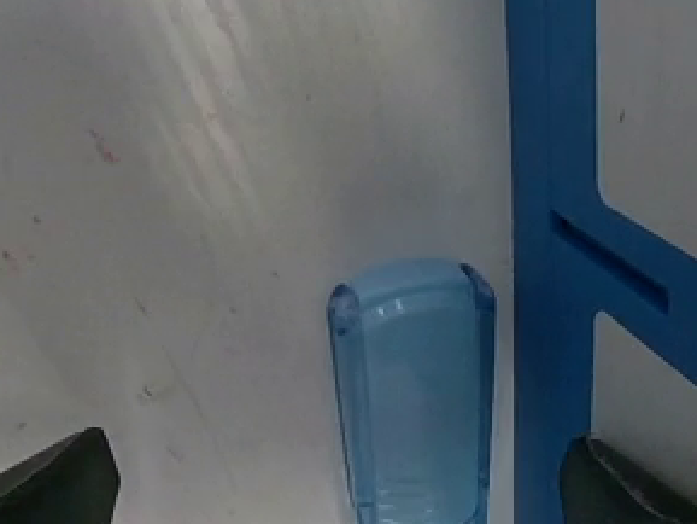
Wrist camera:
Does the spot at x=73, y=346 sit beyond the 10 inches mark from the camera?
No

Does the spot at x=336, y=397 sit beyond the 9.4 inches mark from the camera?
No

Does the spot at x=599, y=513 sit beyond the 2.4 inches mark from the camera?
Yes

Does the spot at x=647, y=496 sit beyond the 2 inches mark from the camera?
Yes

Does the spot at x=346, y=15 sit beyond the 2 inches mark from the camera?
Yes

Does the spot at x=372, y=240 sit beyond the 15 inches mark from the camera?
No

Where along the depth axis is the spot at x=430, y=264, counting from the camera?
6.2 inches

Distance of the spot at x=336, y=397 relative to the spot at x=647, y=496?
2.6 inches

